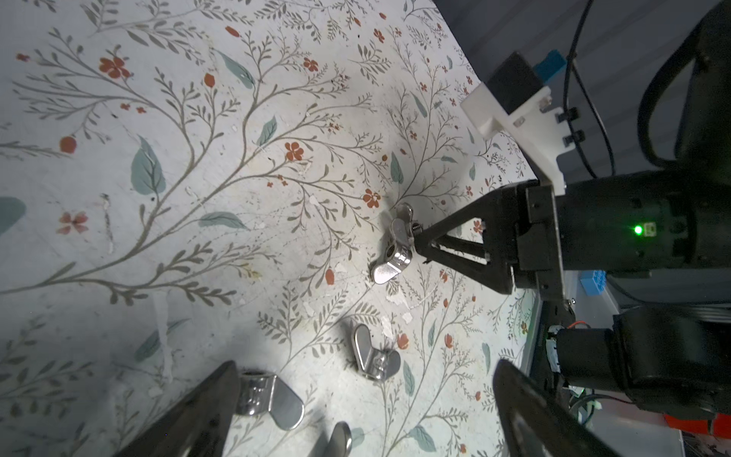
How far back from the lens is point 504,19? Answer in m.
0.428 meters

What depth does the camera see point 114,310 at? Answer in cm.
12.0 centimeters

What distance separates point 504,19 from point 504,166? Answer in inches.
9.2 inches

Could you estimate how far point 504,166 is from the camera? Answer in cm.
41.5 centimeters

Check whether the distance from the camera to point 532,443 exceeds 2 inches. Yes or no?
Yes

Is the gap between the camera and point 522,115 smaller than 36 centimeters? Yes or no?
Yes

